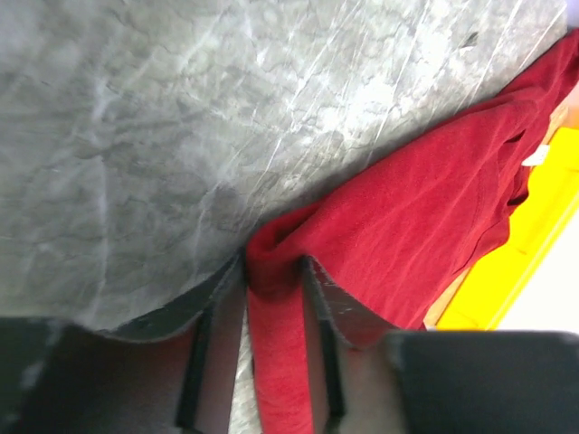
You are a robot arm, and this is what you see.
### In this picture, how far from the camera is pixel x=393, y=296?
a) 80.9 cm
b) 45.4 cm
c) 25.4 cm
c

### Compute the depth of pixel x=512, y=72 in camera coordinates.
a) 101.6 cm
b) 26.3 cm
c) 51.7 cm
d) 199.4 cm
b

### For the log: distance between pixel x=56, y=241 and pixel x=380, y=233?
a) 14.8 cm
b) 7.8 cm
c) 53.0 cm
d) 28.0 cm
a

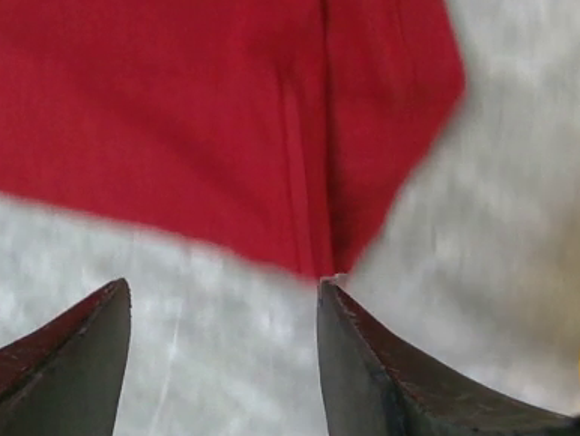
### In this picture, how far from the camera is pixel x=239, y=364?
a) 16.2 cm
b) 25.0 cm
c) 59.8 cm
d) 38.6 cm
b

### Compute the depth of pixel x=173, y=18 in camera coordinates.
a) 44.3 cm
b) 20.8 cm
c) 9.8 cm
b

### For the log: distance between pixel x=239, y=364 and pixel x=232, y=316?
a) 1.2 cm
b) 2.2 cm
b

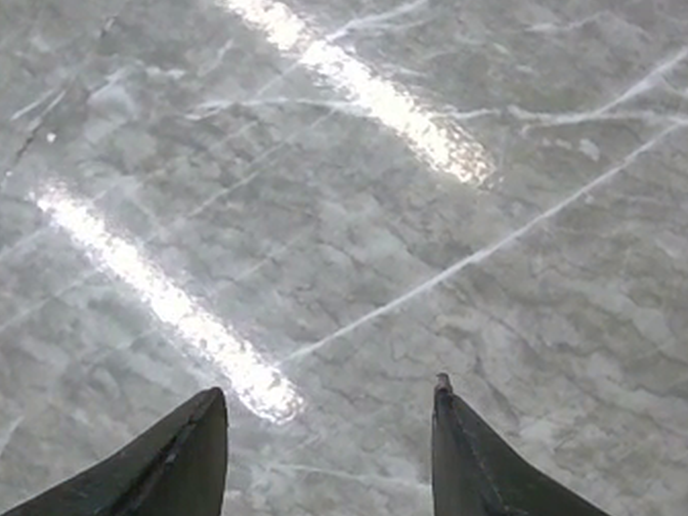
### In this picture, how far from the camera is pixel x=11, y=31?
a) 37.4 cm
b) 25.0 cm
a

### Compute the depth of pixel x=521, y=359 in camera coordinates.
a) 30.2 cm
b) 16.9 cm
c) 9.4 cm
a

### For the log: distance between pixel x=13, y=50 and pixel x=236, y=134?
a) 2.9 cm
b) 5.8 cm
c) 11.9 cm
c

